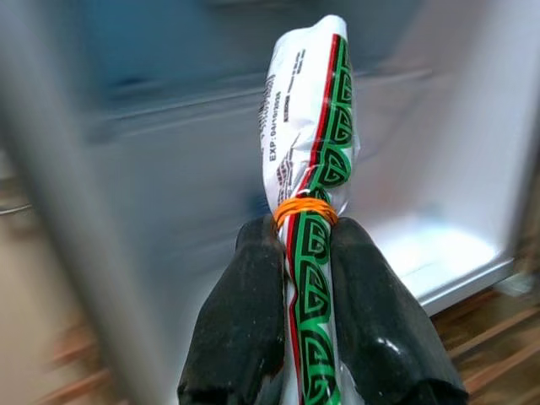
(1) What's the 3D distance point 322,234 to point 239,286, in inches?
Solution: They're about 0.9 inches apart.
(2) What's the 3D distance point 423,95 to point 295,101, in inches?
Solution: They're about 14.7 inches apart.
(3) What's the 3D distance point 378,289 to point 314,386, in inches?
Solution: They're about 0.9 inches apart.
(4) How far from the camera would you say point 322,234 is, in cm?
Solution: 7.8 centimetres or so.
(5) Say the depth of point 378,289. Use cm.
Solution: Approximately 6.3 centimetres.
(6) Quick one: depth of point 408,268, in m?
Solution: Roughly 0.379 metres from the viewpoint.
